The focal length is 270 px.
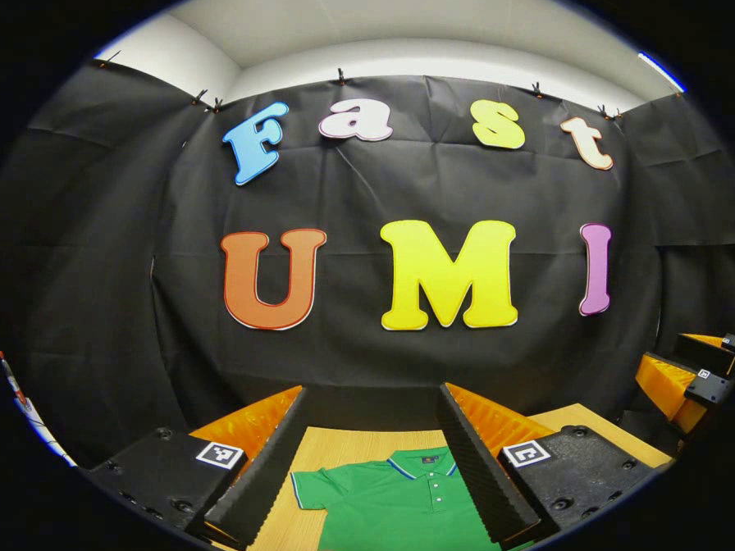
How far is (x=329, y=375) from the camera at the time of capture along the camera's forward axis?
0.591 m

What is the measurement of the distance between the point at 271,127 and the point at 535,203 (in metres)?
0.877

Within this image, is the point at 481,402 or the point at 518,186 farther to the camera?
the point at 518,186

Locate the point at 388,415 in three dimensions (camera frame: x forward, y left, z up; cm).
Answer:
(57.8, -5.0, -40.3)

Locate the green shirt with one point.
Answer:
(397, 512)

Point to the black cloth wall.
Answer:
(101, 295)

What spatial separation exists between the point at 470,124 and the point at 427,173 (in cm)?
27.4

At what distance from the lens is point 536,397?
55.6 cm

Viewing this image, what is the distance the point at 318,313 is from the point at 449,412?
0.525m

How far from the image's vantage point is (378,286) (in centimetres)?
60.6

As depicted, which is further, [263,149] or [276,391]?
[263,149]

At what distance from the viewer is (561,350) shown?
551 mm

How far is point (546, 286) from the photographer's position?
0.570 m

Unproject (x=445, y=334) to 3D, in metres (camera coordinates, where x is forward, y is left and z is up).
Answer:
(0.577, -0.180, -0.154)

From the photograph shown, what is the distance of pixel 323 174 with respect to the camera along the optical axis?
67.0 centimetres

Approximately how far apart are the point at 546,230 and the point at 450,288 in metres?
0.348

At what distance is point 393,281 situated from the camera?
60.1 centimetres

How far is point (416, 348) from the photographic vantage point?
57.7 centimetres

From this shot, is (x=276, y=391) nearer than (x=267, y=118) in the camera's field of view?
Yes

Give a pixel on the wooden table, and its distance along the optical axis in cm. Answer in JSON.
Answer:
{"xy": [340, 443], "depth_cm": 51.9}
